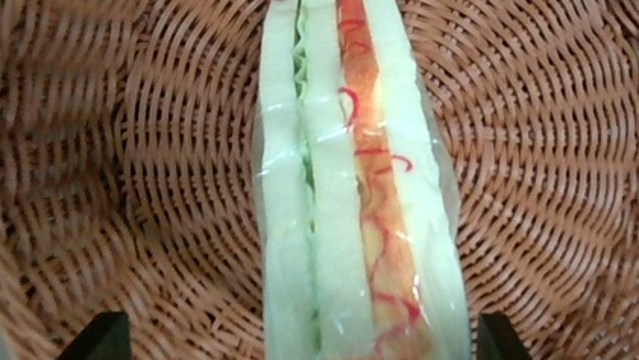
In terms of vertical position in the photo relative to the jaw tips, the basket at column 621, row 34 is further up.
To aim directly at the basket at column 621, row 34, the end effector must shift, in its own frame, up.
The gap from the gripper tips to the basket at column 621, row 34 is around 17.5 centimeters.
